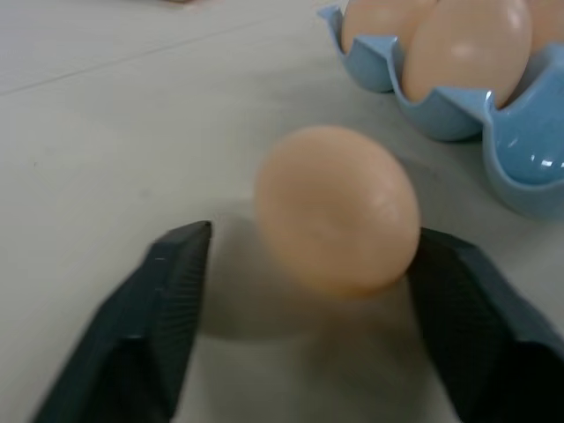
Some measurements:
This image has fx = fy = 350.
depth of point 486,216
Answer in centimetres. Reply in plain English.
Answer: Roughly 11.7 cm.
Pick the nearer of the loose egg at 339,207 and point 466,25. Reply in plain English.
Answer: Closer: the loose egg at 339,207
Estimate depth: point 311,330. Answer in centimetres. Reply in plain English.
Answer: Depth: 9.2 cm.
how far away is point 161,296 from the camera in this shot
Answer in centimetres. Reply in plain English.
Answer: Roughly 6.6 cm from the viewpoint.
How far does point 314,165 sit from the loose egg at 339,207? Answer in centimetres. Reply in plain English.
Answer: roughly 1.3 cm
